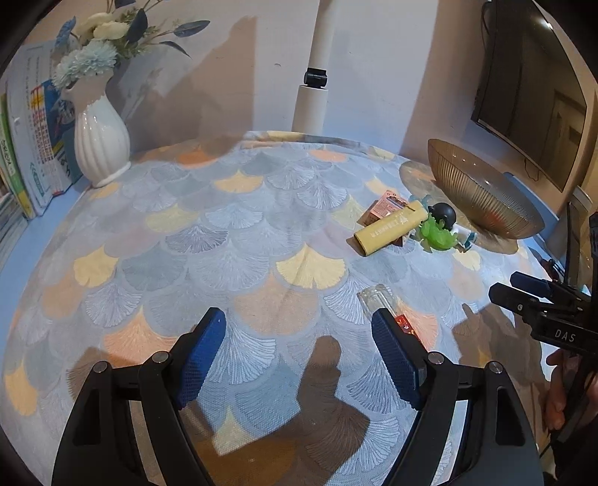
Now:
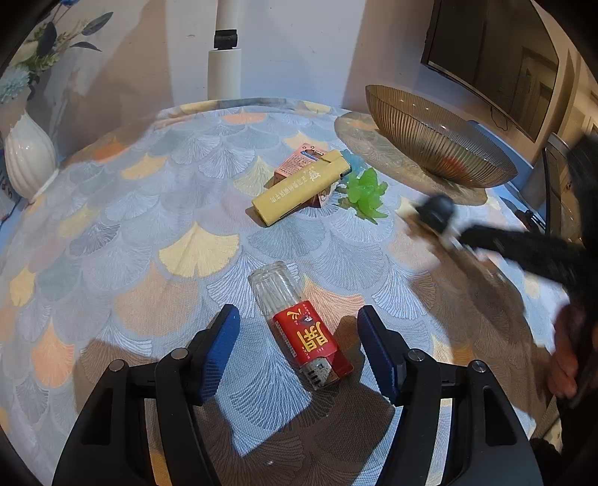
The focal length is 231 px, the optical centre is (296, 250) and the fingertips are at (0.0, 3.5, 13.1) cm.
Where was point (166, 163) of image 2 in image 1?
[262, 184]
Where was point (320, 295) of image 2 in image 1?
[409, 312]
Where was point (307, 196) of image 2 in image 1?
[396, 236]
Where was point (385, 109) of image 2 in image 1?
[445, 164]
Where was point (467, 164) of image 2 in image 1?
[507, 219]
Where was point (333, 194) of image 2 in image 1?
[410, 237]
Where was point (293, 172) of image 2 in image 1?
[385, 214]
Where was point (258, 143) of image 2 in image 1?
[346, 182]
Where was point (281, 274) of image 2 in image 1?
[382, 294]
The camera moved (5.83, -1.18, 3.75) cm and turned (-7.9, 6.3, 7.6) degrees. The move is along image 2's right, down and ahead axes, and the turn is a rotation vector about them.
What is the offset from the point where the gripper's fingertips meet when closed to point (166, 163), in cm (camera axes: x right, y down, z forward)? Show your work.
In image 1: (262, 184)
Lens distortion: too large to triangulate
Estimated depth ≈ 20.0 cm
Right of the camera ≈ -13.6 cm
Down from the camera ≈ -9.0 cm
Offset = (right, down, depth) - fingertips = (-13.6, -9.0, 20.0) - (0.0, 3.5, 13.1) = (-13.6, -12.5, 6.9) cm
Would closing now pinch that exact spot? no
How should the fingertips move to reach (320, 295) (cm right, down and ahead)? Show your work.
In image 1: (409, 312)
Lens distortion: too large to triangulate
Estimated depth ≈ 13.4 cm
Right of the camera = (x - centre x) × depth / focal length = (320 - 296) × 13.4 / 231 = 1.4 cm
Down from the camera = (y - centre y) × depth / focal length = (295 - 250) × 13.4 / 231 = 2.6 cm
Offset = (right, down, depth) - fingertips = (1.4, 2.6, 13.4) - (0.0, 3.5, 13.1) = (1.4, -0.9, 0.3) cm
Would closing now pinch that exact spot? maybe
